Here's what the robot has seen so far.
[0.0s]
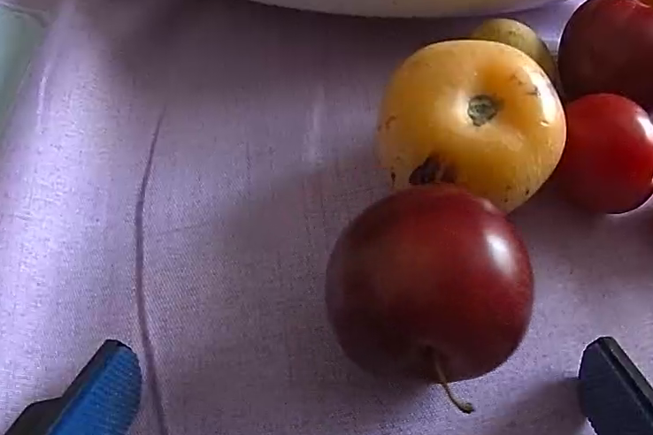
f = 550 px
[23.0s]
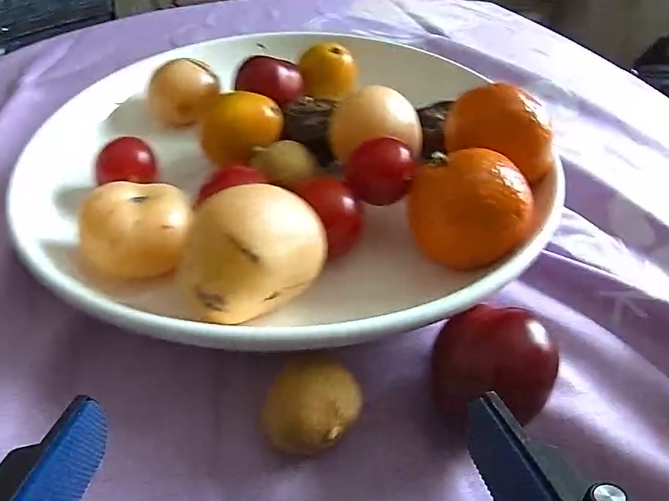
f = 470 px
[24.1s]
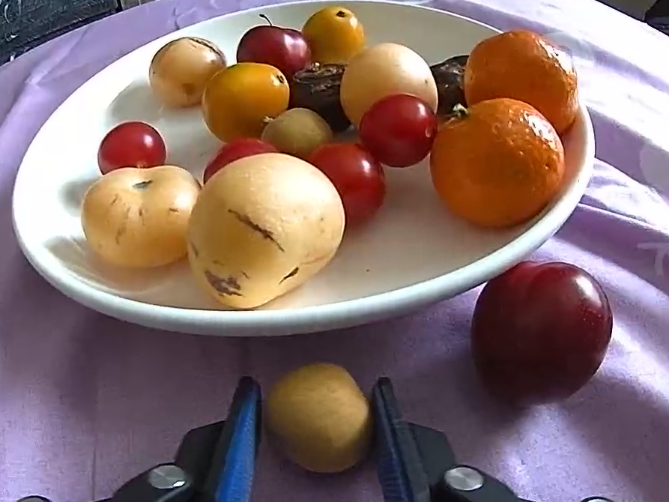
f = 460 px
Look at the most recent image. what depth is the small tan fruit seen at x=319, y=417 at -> 10.4 cm.
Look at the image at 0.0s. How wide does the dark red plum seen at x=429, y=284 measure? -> 3.9 cm.
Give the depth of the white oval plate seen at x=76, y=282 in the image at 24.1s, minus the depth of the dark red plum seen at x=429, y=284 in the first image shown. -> 3.0 cm.
